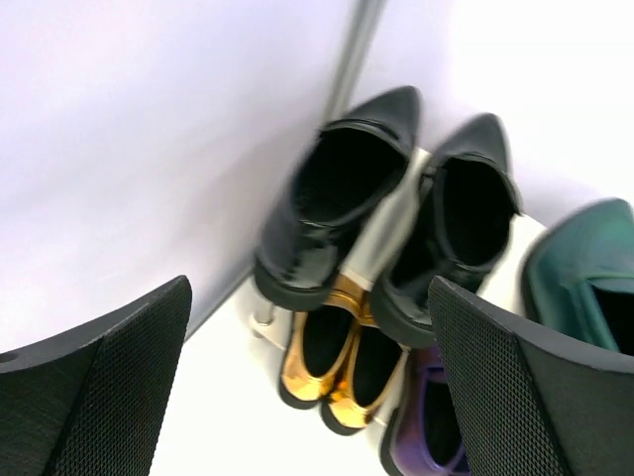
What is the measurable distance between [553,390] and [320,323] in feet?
1.526

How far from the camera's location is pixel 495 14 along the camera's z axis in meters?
0.415

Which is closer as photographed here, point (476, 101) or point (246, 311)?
point (476, 101)

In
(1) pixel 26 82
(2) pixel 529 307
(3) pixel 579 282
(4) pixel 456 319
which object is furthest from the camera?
(2) pixel 529 307

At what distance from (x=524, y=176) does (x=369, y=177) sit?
0.280m

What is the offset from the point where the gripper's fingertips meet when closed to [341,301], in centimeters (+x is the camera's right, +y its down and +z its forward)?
(3.6, 6.8, 39.6)

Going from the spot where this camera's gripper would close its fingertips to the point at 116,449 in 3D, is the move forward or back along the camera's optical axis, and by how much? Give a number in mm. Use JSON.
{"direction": "back", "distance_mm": 55}

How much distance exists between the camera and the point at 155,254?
0.424 metres

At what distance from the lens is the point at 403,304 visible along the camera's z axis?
0.290 meters

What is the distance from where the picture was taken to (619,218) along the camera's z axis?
0.389 m

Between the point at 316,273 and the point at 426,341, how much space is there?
10.8 cm

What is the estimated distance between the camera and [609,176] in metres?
0.453

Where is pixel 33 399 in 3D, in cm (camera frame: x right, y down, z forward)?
(-4.9, 2.8, 6.7)

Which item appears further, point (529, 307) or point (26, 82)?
point (529, 307)

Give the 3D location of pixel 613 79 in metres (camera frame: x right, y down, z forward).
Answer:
(0.304, -0.165, 0.396)

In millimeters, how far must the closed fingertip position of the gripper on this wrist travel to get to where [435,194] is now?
176

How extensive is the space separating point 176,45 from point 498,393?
11.53 inches

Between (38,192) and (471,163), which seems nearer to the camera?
(38,192)

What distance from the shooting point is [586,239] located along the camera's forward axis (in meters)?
0.365

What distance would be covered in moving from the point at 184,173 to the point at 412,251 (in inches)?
9.17

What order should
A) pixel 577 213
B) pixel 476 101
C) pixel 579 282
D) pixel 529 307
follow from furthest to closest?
pixel 476 101, pixel 577 213, pixel 529 307, pixel 579 282

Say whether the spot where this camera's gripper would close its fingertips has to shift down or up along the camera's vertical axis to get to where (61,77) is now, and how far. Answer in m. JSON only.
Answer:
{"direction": "up", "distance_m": 0.112}

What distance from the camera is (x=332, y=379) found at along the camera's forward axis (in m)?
0.495

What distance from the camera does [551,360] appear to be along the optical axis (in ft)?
0.245

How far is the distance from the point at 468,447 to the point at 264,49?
0.363 meters

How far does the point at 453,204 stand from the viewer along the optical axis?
322 millimetres

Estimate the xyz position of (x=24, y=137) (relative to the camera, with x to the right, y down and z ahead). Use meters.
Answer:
(-0.171, -0.060, 0.224)
